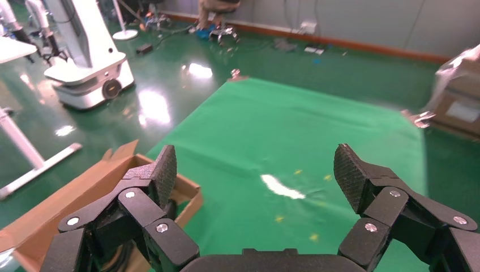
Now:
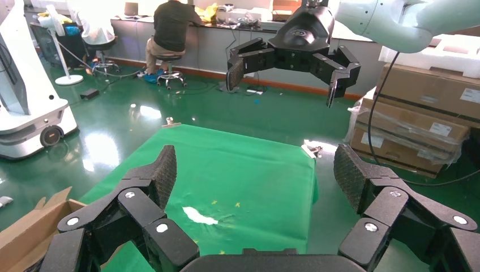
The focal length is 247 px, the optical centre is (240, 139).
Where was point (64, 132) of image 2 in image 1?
[123, 86]
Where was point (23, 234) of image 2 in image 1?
[93, 187]
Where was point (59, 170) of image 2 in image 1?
[118, 123]
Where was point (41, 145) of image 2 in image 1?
[102, 98]
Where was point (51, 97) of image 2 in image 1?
[110, 50]
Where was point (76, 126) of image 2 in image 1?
[132, 80]
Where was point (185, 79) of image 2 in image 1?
[237, 35]
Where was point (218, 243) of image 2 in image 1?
[308, 223]
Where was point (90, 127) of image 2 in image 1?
[145, 83]
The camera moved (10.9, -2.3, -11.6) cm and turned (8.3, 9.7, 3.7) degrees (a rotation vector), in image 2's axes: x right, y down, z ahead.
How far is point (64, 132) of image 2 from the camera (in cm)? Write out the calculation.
In image 1: (123, 86)
Lens distortion: small
Corrected for the turn = (123, 86) rotated by (-8.3, -9.7, -3.7) degrees = (67, 129)
Disparity in x = 67 - 64 = 3 px, too small to triangulate
Depth by eye ~ 202.8 cm
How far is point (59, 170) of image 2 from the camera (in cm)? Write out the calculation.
In image 1: (118, 123)
Lens distortion: small
Corrected for the turn = (118, 123) rotated by (-8.3, -9.7, -3.7) degrees = (60, 169)
Disparity in x = 60 - 59 = 1 px, too small to triangulate
Depth by eye ~ 172.9 cm
